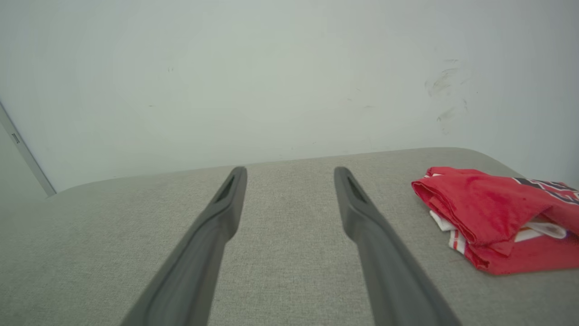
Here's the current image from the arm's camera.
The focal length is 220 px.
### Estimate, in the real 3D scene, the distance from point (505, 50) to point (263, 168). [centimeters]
66 cm

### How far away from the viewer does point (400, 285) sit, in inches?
2 in

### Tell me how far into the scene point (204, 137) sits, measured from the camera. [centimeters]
71 cm

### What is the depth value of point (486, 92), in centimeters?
56 cm

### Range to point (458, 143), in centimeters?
62 cm

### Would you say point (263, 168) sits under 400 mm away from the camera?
no

